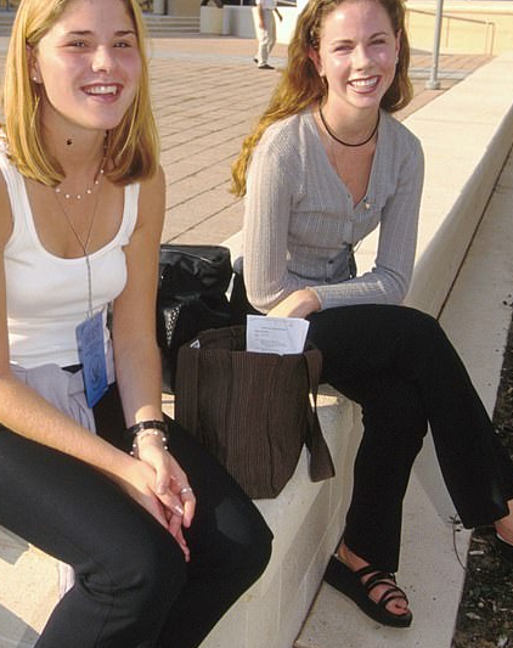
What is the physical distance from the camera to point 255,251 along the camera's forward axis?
2.73 meters

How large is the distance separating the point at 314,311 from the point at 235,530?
2.91 ft

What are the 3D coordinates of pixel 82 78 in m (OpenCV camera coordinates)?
(-0.40, -0.55, 2.13)

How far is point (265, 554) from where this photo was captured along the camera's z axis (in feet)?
6.58

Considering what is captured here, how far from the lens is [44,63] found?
212 cm

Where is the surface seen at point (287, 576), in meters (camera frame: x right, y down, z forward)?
(0.08, 0.66, 2.37)

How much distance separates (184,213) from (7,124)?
4.63m

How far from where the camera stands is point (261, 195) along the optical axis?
2.70m

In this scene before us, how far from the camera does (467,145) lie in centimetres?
726

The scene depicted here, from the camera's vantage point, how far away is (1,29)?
2760cm

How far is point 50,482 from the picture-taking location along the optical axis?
74.4 inches

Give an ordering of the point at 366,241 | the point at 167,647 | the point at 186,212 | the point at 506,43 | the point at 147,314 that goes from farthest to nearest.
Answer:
the point at 506,43 → the point at 186,212 → the point at 366,241 → the point at 147,314 → the point at 167,647

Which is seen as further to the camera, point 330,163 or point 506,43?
point 506,43

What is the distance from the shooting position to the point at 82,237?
226 centimetres

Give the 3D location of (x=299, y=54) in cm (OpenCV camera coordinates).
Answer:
(13, -83, 292)

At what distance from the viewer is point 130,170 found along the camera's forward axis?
236 centimetres

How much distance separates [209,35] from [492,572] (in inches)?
1112

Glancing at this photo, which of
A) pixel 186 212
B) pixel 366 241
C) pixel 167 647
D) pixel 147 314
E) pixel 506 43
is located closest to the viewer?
pixel 167 647

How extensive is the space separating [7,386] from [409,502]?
176 centimetres

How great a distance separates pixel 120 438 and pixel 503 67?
14.1 m

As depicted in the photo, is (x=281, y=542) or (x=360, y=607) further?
(x=360, y=607)

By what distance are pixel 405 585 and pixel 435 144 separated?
5117mm

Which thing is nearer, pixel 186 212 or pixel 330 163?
pixel 330 163
